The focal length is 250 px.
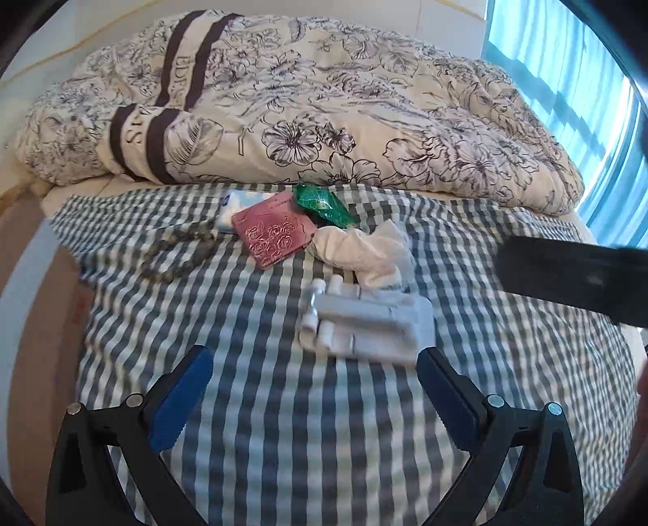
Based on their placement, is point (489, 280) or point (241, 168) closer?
point (489, 280)

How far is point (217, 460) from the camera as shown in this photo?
0.122m

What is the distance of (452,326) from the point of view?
0.637 feet

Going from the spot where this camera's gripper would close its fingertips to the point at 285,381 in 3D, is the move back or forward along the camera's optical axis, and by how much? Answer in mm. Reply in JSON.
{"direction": "forward", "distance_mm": 34}

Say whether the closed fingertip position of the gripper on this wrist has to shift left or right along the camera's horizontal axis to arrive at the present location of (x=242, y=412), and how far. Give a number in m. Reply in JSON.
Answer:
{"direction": "left", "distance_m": 0.049}

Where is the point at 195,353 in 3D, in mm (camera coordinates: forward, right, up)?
(98, -53, -34)

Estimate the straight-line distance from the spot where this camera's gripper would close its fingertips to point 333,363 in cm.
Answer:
5.5

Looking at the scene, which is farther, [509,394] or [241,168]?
[241,168]

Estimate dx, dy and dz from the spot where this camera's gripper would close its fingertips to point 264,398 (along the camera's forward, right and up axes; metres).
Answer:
(0.024, -0.034, -0.049)

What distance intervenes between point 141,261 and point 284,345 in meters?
0.183

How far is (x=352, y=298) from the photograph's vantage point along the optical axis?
191 mm

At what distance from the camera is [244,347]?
0.179m

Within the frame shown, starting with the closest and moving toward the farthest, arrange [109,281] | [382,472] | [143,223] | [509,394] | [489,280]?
[382,472]
[509,394]
[109,281]
[489,280]
[143,223]

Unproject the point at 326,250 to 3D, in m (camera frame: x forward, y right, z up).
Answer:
(0.220, 0.010, 0.023)

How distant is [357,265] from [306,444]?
14.7 centimetres

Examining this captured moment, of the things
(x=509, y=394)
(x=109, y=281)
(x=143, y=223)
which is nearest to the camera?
(x=509, y=394)

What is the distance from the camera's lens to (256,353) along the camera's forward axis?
177 millimetres

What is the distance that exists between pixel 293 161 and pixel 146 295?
0.744 feet

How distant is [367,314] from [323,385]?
0.201 ft

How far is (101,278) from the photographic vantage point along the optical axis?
20.1 centimetres

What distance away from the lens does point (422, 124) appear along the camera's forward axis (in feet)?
0.937

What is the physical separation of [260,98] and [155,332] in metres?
0.389

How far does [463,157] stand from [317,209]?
9.32 inches

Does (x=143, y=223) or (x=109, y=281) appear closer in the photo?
(x=109, y=281)

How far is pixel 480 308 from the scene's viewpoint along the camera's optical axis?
0.679ft

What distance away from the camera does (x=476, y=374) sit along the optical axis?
6.44 inches

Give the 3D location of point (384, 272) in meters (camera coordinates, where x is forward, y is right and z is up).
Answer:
(0.210, 0.060, 0.003)
